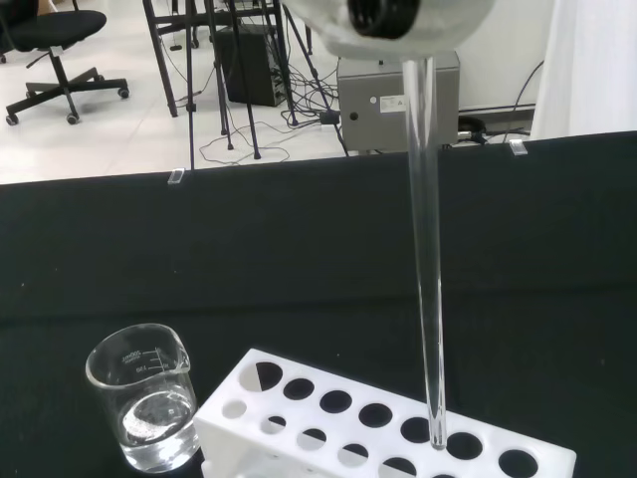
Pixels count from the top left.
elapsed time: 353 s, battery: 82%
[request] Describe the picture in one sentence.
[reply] A clear glass rod is held over a white rack with round holes, next to a glass beaker of clear liquid on a black cloth, with an office chair and tripods in the background.
[request] What's the distance to the rack at (300,419) from the camera position?
[reply] 1.3 feet
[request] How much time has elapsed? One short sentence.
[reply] 353 seconds have elapsed.
[request] Distance from camera: which is greater, point (463,80) or point (542,199)?
[reply] Point (463,80)
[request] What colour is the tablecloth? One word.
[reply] Black
[request] Taking depth into account, what's the distance between point (501,367) and the rack at (300,419)?
[reply] 0.7 feet
[request] Can you tell how far point (205,83) is from the camera?
[reply] 11.7 feet
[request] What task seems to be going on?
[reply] Handling a glass rod above a rack
